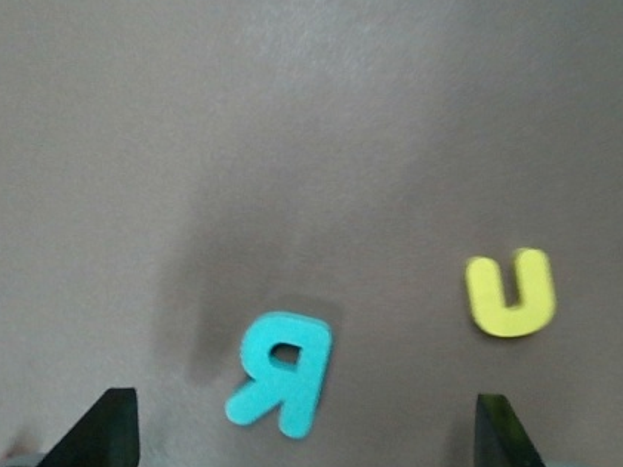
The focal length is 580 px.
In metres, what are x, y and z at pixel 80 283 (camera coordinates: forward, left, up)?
(0.180, 0.070, -0.015)

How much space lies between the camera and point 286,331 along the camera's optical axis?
16.8 centimetres

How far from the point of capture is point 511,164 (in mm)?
168

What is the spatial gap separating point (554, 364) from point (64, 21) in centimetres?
18.1

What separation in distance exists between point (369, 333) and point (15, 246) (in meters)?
0.11

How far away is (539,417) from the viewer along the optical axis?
172 millimetres

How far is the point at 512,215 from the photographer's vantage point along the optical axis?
16.8 cm

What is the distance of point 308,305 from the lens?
17.5 centimetres

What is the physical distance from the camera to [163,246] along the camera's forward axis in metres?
0.18

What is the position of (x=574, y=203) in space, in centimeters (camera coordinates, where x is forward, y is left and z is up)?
(16.7, -7.9, 0.9)

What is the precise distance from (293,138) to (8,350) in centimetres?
11.0

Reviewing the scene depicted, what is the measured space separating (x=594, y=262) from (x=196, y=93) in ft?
0.43

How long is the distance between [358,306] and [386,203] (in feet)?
0.11

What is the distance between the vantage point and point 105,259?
0.586ft

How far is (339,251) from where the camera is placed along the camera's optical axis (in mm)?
173

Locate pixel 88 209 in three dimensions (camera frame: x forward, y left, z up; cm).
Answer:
(17.8, 6.8, 0.8)

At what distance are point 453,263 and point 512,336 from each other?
0.093ft

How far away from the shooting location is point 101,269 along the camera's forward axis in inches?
7.04
